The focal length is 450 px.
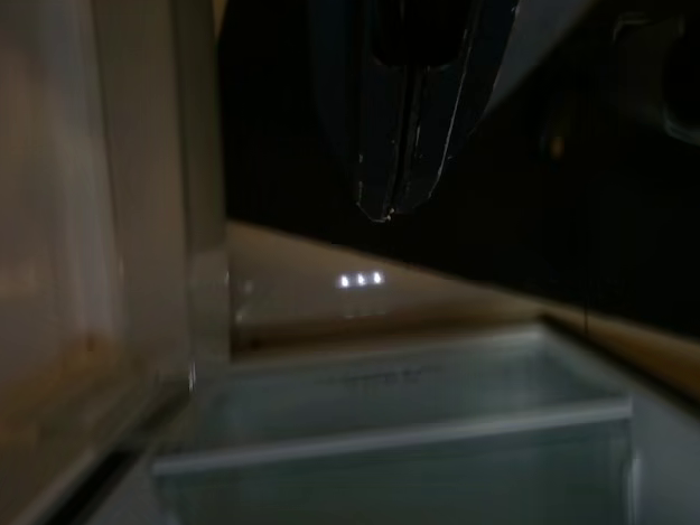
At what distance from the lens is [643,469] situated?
0.383 metres

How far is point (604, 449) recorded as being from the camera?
0.414 meters

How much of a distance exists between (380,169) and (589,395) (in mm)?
440

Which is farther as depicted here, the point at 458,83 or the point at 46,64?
the point at 46,64

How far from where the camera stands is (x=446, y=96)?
7.2 cm

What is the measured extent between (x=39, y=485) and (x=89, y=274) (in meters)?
0.150

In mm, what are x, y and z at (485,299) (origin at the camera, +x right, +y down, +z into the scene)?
(221, 61, 725)

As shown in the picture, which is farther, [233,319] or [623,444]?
[233,319]

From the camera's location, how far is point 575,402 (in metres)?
0.423

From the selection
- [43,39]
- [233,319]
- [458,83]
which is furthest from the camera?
[233,319]

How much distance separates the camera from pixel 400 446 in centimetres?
42.0

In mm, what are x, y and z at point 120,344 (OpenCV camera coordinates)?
(-190, 68, 363)

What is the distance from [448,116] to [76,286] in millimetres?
353

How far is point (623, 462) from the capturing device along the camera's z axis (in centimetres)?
41.1

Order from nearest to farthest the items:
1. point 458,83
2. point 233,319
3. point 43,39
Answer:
point 458,83, point 43,39, point 233,319

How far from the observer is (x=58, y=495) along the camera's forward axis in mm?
287

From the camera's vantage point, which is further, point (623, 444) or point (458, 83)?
point (623, 444)

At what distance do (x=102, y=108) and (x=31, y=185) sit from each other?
8.5cm

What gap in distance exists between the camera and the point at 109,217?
358mm

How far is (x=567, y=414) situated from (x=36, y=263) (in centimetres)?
46.1

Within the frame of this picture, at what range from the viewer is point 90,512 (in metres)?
0.305

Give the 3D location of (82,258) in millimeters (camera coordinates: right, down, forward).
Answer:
(-209, -3, 344)

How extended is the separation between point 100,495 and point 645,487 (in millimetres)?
450
